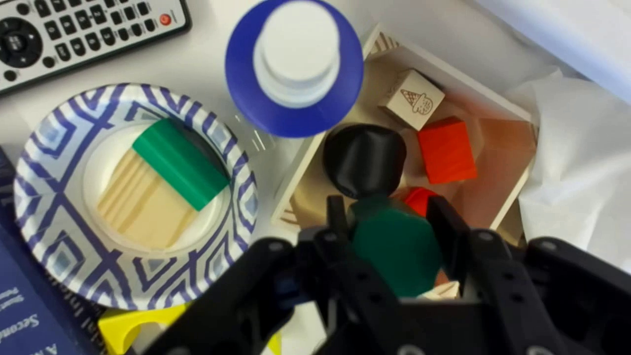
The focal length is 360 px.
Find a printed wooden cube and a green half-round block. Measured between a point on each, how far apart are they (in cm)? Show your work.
Printed wooden cube: at (415, 100), depth ≈ 24.8 cm
Green half-round block: at (179, 165), depth ≈ 23.9 cm
Gap in the image plane ≈ 16.5 cm
Depth gap = 24.8 - 23.9 = 0.9 cm
Distance = sqrt(gap in the image plane^2 + depth gap^2) = sqrt(16.5^2 + 0.9^2) = 16.5 cm
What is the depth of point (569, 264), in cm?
10.9
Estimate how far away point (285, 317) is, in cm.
12.1
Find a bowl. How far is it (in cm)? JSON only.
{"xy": [44, 147], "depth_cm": 22.5}
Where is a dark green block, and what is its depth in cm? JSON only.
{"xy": [397, 246], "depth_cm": 14.5}
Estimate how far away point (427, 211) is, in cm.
16.7
